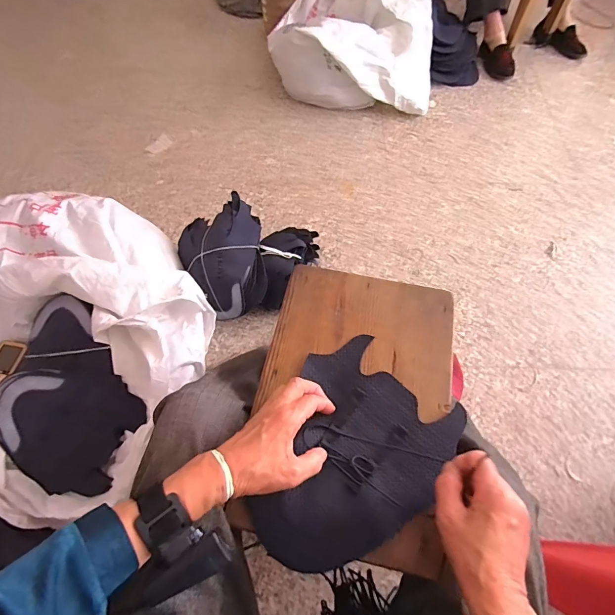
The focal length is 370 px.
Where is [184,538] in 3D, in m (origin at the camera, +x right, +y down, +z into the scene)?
(-0.104, 0.194, 0.320)

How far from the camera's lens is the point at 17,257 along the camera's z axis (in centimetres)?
71.7

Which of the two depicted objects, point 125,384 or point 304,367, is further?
point 125,384

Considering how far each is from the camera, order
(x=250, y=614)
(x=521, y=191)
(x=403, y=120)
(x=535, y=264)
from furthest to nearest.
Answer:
(x=403, y=120) → (x=521, y=191) → (x=535, y=264) → (x=250, y=614)

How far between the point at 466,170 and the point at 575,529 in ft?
3.214

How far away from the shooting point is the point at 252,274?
85.9cm

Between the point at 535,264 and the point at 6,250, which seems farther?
the point at 535,264

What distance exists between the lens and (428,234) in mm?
1065

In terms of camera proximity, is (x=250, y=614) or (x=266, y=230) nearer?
(x=250, y=614)

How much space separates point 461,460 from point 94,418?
0.632 m

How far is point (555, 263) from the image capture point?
1.015 metres

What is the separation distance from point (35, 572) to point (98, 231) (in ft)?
2.076

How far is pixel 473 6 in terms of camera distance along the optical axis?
1376mm

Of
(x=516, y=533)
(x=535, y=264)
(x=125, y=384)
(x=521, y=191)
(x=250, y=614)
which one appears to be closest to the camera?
(x=516, y=533)

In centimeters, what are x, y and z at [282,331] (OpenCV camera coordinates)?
(-3.3, 3.1, 49.3)

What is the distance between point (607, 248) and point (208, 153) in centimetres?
121.5

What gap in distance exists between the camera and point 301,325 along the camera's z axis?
0.493 m

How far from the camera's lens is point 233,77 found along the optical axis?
138.9 centimetres

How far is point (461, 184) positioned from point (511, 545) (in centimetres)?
107.1

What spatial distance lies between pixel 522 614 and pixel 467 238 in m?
0.924

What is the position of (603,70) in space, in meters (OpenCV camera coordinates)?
(1.146, -0.917, 1.413)

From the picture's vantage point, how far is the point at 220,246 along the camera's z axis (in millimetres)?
850

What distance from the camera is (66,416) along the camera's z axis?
683mm
